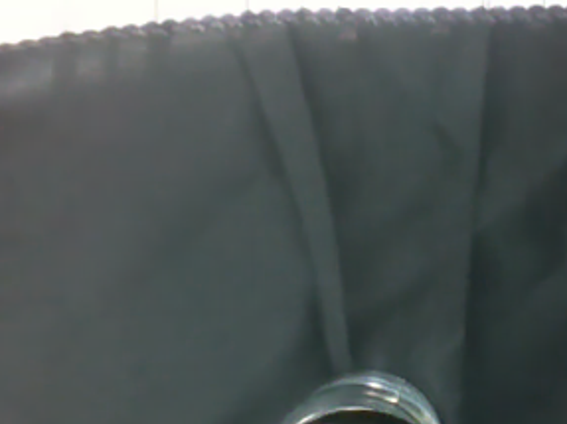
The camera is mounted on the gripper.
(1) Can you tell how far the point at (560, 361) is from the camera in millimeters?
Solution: Approx. 355 mm.
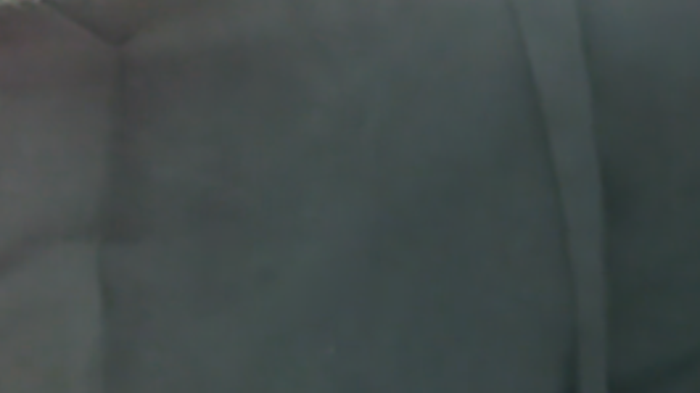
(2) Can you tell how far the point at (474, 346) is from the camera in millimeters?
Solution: Approx. 363 mm.
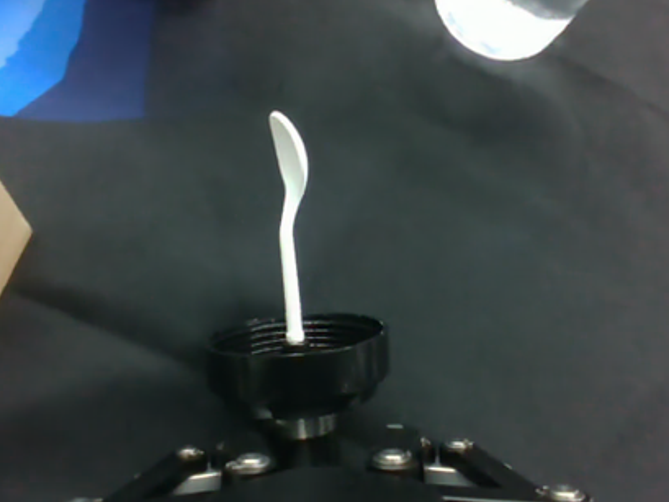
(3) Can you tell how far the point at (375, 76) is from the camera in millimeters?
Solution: Approx. 336 mm.
